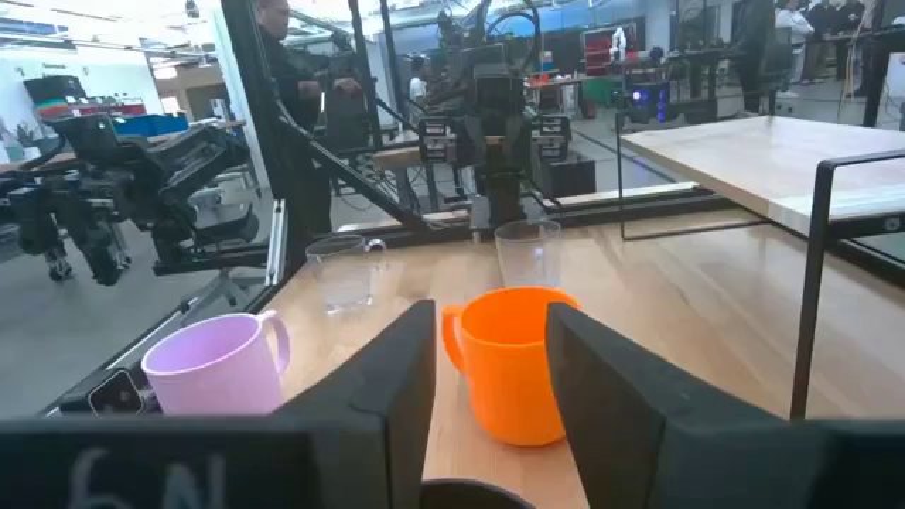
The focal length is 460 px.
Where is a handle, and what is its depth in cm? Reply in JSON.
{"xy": [454, 310], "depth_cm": 35.3}
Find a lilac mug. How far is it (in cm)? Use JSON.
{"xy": [212, 369], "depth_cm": 31.3}
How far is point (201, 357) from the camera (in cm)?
37.4
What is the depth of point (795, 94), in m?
3.08
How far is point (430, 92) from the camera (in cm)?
56.3
